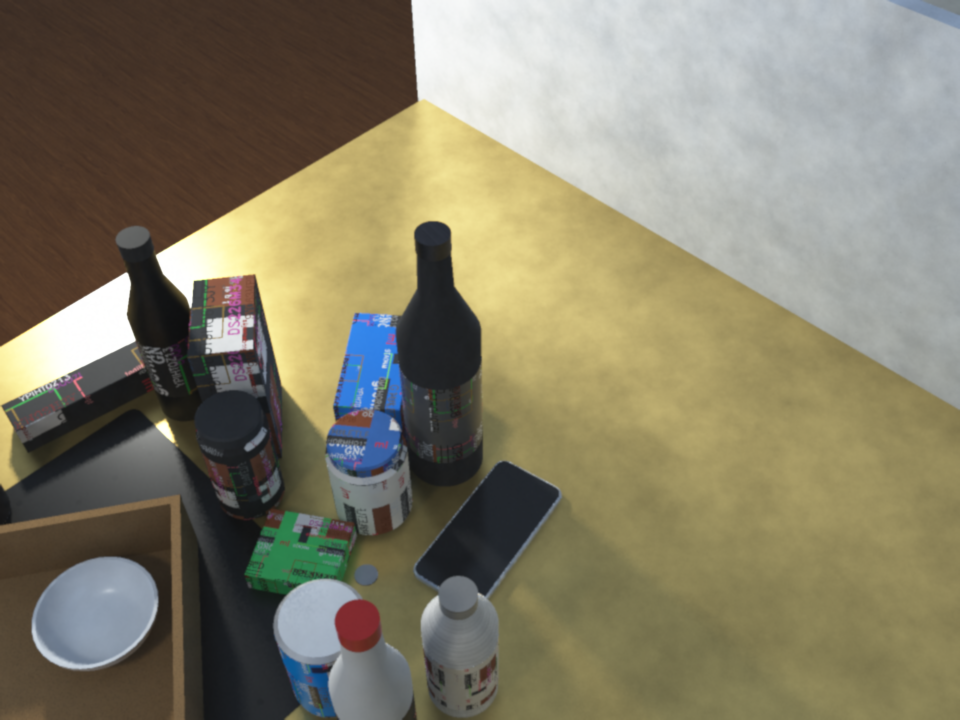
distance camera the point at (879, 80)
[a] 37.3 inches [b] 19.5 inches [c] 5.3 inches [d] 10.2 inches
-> [a] 37.3 inches
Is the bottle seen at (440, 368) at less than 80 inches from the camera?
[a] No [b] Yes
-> [b] Yes
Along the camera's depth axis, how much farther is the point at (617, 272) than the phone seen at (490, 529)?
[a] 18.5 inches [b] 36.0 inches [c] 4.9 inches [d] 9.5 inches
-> [d] 9.5 inches
